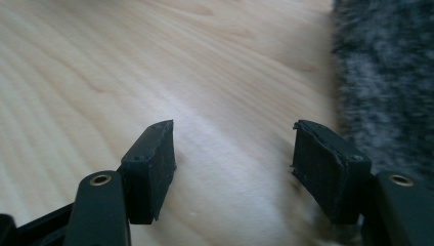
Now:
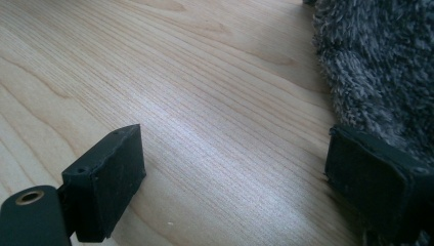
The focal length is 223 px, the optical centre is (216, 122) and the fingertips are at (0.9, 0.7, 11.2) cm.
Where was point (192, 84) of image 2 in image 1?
[217, 85]
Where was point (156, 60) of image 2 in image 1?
[183, 61]
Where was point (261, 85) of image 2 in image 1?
[283, 90]
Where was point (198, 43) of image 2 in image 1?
[223, 47]
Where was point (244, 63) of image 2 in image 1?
[267, 67]
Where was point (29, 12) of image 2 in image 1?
[68, 12]
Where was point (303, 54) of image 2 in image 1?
[325, 62]
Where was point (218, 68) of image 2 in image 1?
[242, 71]
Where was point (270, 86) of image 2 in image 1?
[291, 91]
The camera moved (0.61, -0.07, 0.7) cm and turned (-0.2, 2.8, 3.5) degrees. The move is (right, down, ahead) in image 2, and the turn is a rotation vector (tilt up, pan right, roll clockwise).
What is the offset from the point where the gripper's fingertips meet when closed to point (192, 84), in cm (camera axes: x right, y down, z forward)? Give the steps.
Same point in image 1: (217, 85)
Lens distortion: small
Without the rotation = (217, 85) rotated by (0.2, -2.8, -3.5) degrees = (204, 84)
Disparity in x = 204 - 192 = 12 px
Pixels from centre = 204 - 216 = -12 px
Depth = (focal length · move right - pixels from centre · move ahead) / disparity = (223 · 0.61 - (-12) · 0.7) / 12 = (136.03 - (-8.4)) / 12 = 144.43 / 12 = 12.0 cm
Right of the camera = (x - centre x) · depth / focal length = (192 - 216) · 12.0 / 223 = -1.3 cm
Down from the camera = (y - centre y) · depth / focal length = (84 - 122) · 12.0 / 223 = -2.0 cm
From the fingertips = (right, down, depth) - fingertips = (-1.3, -2.0, 12.0) - (0.9, 0.7, 11.2) = (-2.2, -2.7, 0.8) cm
Would the fingertips close on that exact spot? no
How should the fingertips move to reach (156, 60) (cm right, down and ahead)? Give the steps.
Same point in image 1: (183, 61)
Lens distortion: small
Without the rotation = (183, 61) rotated by (0.2, -2.8, -3.5) degrees = (168, 62)
Disparity in x = 168 - 156 = 12 px
Pixels from centre = 168 - 216 = -48 px
Depth = (focal length · move right - pixels from centre · move ahead) / disparity = (223 · 0.61 - (-48) · 0.7) / 12 = (136.03 - (-33.6)) / 12 = 169.63 / 12 = 14.1 cm
Right of the camera = (x - centre x) · depth / focal length = (156 - 216) · 14.1 / 223 = -3.8 cm
Down from the camera = (y - centre y) · depth / focal length = (60 - 122) · 14.1 / 223 = -3.9 cm
From the fingertips = (right, down, depth) - fingertips = (-3.8, -3.9, 14.1) - (0.9, 0.7, 11.2) = (-4.7, -4.6, 2.9) cm
Would the fingertips close on that exact spot? no
